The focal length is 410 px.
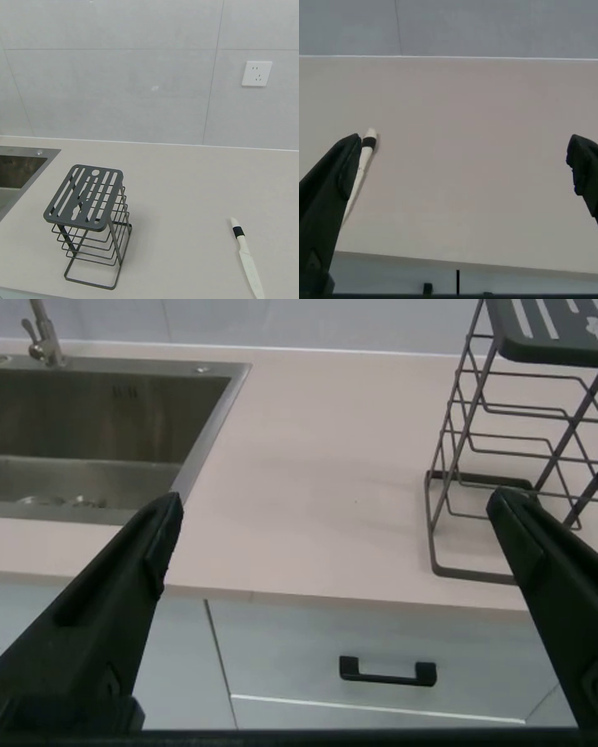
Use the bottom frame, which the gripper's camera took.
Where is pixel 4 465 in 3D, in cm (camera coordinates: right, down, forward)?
(-52.7, -10.4, 73.6)

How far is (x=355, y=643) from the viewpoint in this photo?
1.256ft

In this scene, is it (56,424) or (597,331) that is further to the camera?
(56,424)

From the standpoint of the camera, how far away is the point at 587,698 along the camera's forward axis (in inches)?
3.19

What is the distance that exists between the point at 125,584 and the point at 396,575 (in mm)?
273

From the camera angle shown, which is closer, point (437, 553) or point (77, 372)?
point (437, 553)

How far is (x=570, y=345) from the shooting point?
8.80 inches

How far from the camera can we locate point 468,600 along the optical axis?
314 millimetres

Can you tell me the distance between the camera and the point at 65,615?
8.1 centimetres

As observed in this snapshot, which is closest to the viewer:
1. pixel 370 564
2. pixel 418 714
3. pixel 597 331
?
pixel 597 331

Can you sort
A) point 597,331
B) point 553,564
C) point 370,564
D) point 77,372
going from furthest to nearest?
point 77,372 > point 370,564 > point 597,331 > point 553,564

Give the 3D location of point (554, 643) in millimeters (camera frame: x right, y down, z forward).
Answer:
(60, 28, 93)

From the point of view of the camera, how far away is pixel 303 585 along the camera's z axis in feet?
1.06

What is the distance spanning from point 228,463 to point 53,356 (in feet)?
1.43

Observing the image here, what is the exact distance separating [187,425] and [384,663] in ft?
1.63

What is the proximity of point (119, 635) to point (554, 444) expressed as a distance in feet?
1.83

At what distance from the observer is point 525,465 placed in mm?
462

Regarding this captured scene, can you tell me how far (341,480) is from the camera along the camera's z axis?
0.43 metres

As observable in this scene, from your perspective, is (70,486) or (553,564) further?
(70,486)

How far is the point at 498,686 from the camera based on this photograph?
1.395 feet

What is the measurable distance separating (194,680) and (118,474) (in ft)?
1.37

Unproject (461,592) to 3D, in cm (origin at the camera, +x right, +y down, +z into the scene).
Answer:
(13.0, 5.5, 32.0)

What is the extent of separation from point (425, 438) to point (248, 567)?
0.30 metres
